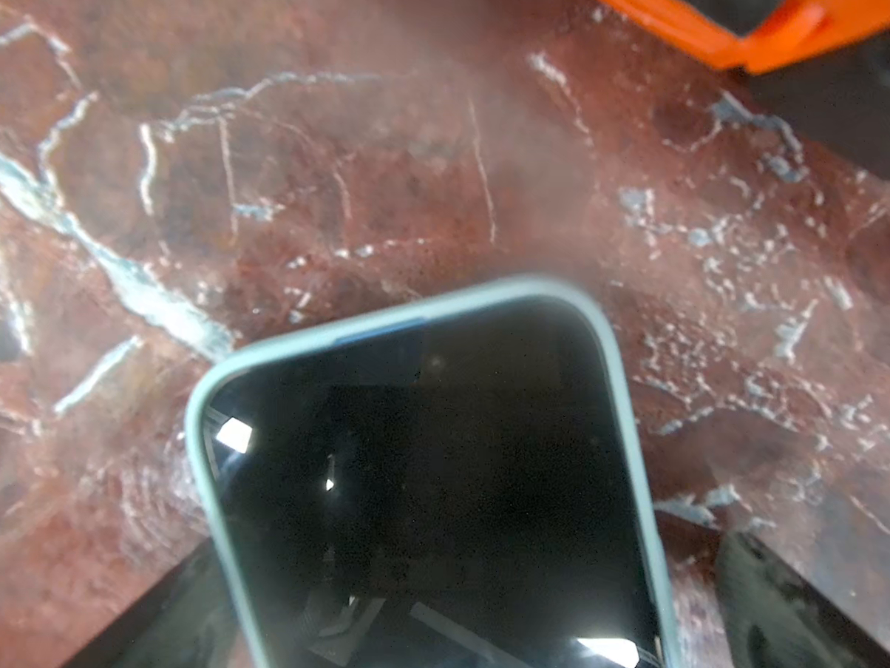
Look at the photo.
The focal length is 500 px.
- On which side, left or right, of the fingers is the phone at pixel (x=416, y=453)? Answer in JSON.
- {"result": "left"}
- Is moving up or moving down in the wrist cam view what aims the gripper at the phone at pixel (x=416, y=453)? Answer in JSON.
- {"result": "up"}
